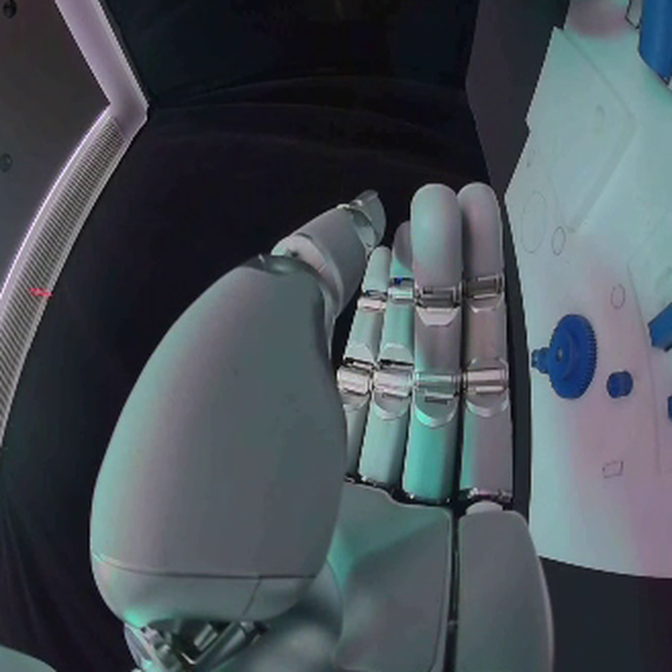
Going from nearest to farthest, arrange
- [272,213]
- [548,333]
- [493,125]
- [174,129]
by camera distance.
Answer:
[548,333] → [493,125] → [272,213] → [174,129]

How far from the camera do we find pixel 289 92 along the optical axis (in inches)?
38.31

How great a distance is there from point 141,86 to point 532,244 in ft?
6.954

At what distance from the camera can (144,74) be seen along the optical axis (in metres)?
1.142

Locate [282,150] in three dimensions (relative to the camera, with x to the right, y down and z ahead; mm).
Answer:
(-175, -513, 851)

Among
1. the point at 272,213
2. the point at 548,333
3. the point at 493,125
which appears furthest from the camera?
the point at 272,213

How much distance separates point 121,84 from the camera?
1.048 m

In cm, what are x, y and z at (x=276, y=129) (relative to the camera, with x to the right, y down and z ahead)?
(-21.0, -61.7, 89.8)

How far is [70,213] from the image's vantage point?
883 mm

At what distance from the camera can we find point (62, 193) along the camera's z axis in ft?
2.729

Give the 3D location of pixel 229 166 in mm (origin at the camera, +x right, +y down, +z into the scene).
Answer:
(-378, -494, 873)

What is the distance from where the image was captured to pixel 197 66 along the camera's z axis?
1078 millimetres

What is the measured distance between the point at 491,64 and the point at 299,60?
0.930m

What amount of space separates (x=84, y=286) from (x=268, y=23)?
1.220 metres

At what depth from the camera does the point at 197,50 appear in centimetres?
101.0

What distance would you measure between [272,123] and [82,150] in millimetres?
1073

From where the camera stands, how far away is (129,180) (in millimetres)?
1004

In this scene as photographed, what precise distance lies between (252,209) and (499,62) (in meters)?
0.712

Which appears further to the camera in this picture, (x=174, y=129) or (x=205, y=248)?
(x=174, y=129)

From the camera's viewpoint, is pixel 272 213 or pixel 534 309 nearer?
pixel 534 309

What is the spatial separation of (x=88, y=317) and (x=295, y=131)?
0.960 m

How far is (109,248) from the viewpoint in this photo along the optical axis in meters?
0.864
